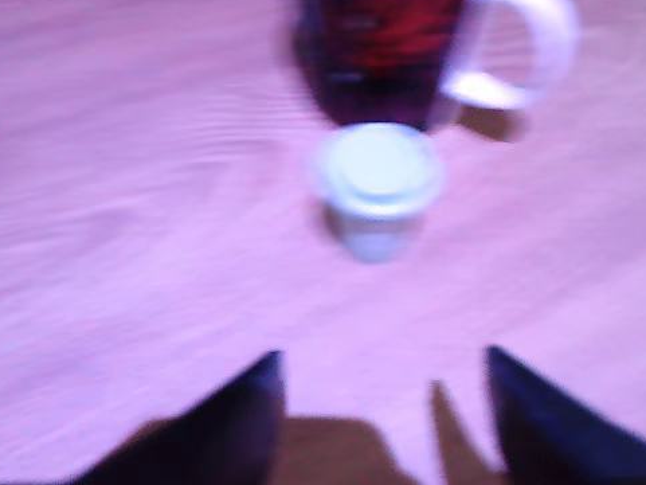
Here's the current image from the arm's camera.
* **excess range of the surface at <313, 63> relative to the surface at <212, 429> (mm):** 145
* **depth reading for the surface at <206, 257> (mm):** 215
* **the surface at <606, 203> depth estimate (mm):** 230
